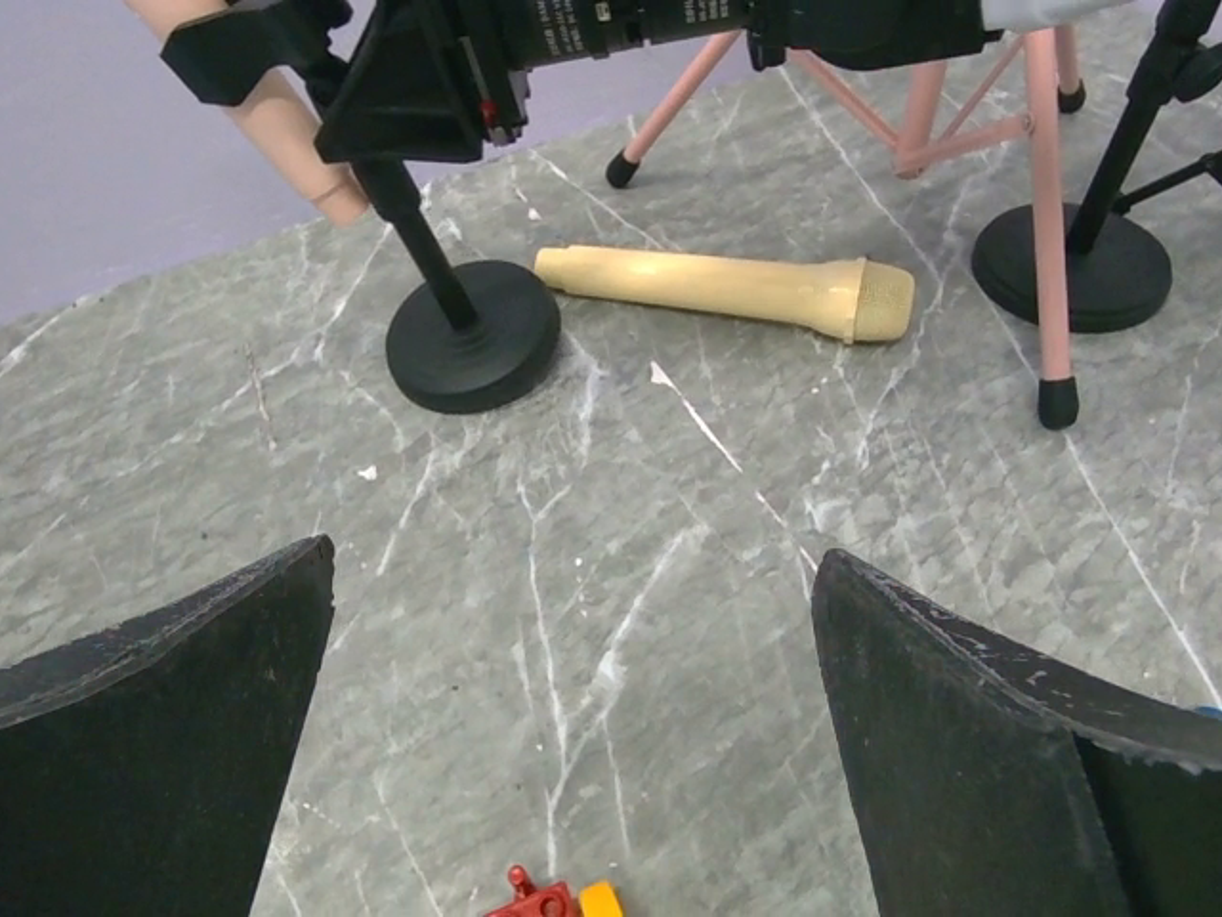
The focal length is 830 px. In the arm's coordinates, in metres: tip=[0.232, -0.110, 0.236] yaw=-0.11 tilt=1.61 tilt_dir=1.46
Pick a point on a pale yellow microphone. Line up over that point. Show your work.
Pale yellow microphone: pixel (841, 297)
Where the gripper would land: (630, 893)
Offset right in the image ≈ 0.125 m
Offset up in the image ≈ 0.298 m
Image right, in the arm's axes = (cos(yaw), sin(yaw)) = (cos(-0.11), sin(-0.11)) = (0.994, -0.110)
Image up, in the arm's axes = (-sin(yaw), cos(yaw)) = (0.110, 0.994)
Move = offset right × image right + offset up × image up = 0.125 × (0.994, -0.110) + 0.298 × (0.110, 0.994) = (0.157, 0.282) m
Target = tip + move = (0.232, -0.110) + (0.157, 0.282) = (0.389, 0.172) m
Distance to move = √(0.157² + 0.282²) = 0.323 m
Already lined up (within 0.02 m)? 0.323 ≥ 0.02, so no
